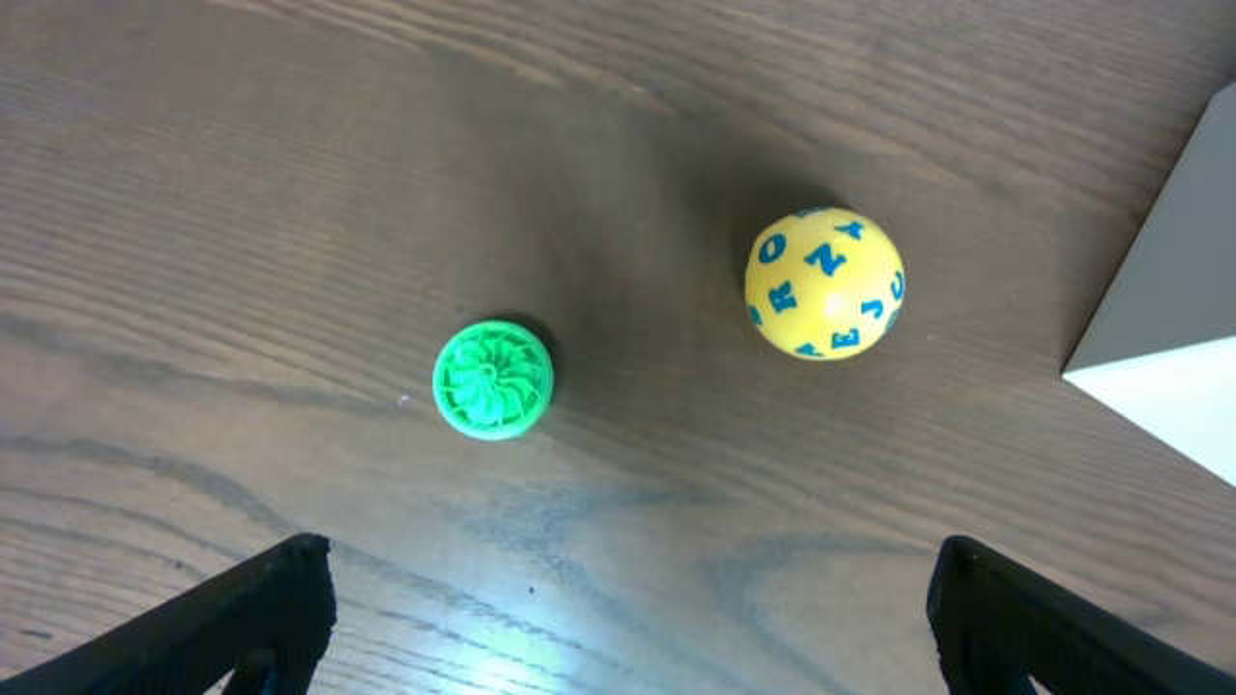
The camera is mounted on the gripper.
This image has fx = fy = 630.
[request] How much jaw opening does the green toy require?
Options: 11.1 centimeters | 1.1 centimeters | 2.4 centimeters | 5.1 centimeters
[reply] 5.1 centimeters
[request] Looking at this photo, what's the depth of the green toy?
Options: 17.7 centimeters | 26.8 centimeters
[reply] 26.8 centimeters
